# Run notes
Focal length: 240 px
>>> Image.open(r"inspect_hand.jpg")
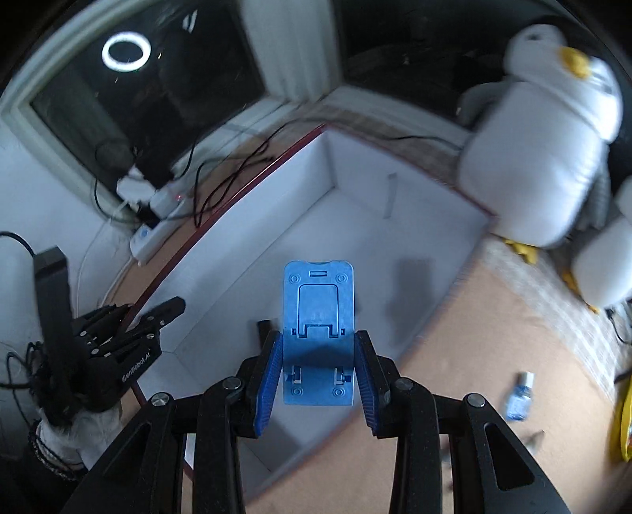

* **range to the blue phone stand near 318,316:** 5 inches.
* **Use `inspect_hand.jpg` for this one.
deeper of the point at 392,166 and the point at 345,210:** The point at 345,210.
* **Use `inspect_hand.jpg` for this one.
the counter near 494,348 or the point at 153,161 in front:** The counter near 494,348.
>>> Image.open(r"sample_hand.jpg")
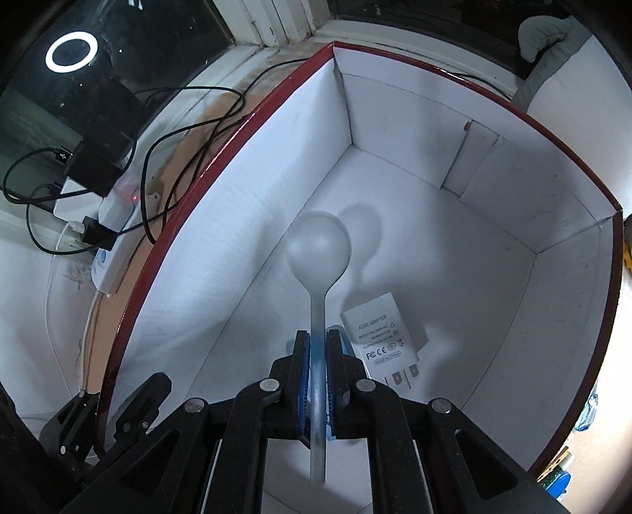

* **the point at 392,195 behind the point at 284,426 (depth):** 4 inches.
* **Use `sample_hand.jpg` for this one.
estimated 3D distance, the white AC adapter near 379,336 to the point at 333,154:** 5 inches.
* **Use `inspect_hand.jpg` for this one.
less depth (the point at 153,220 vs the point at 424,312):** The point at 424,312.
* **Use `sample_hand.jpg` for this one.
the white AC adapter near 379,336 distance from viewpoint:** 5 inches.
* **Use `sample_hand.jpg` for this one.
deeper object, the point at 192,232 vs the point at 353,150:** The point at 353,150.
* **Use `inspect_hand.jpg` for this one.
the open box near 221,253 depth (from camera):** 9 inches.
